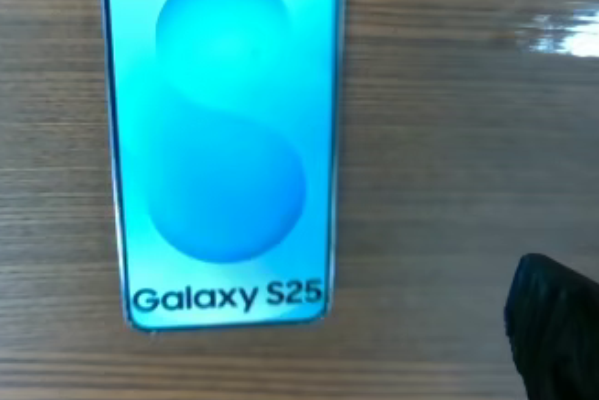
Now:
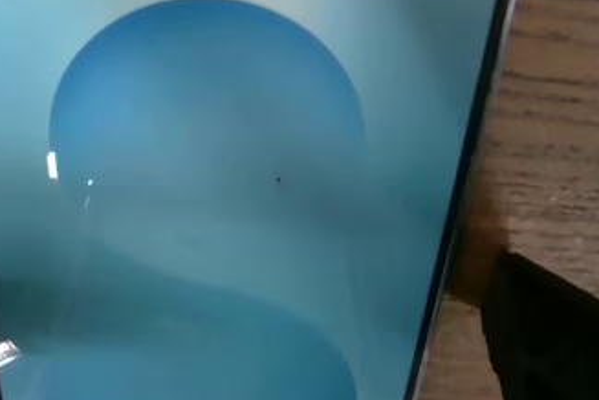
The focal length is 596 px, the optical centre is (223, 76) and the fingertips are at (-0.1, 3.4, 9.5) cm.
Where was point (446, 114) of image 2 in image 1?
[324, 18]
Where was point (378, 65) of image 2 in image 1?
out of view
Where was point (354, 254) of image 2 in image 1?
[290, 91]
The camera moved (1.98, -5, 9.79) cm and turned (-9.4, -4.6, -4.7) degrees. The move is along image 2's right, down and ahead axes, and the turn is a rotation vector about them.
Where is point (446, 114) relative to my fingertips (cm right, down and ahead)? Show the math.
Match in image 1: (324, 18)
Lens distortion: small
Without the rotation = (324, 18) rotated by (9.4, 4.6, 4.7) degrees = (387, -74)
Parallax in y = -74 − 114 = -188 px
Pixels from centre = -74 − 76 = -150 px
Depth = (focal length × move down − pixels from centre × move ahead) ÷ parallax = (596 × (-5) − (-150) × 9.79) ÷ (-188) = (-2980 − (-1468.5)) ÷ (-188) = -1511.5 ÷ (-188) = 8.0 cm
Right of the camera = (x − centre x) × depth ÷ focal length = (446 − 223) × 8.0 ÷ 596 = 3.0 cm
Down from the camera = (y − centre y) × depth ÷ focal length = (114 − 76) × 8.0 ÷ 596 = 0.5 cm
From the fingertips = (right, down, depth) − fingertips = (3.0, 0.5, 8.0) − (-0.1, 3.4, 9.5) = (3.1, -2.9, -1.5) cm
Between the fingers? no
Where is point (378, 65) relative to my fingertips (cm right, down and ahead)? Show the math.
Match in image 1: out of view, so can't triangulate
Depth by eye ≈ 7.9 cm
Right of the camera = (x − centre x) × depth ÷ focal length = (378 − 223) × 7.9 ÷ 596 = 2.1 cm
Down from the camera = (y − centre y) × depth ÷ focal length = (65 − 76) × 7.9 ÷ 596 = -0.1 cm
From the fingertips = (right, down, depth) − fingertips = (2.1, -0.1, 7.9) − (-0.1, 3.4, 9.5) = (2.2, -3.5, -1.6) cm
Between the fingers? no
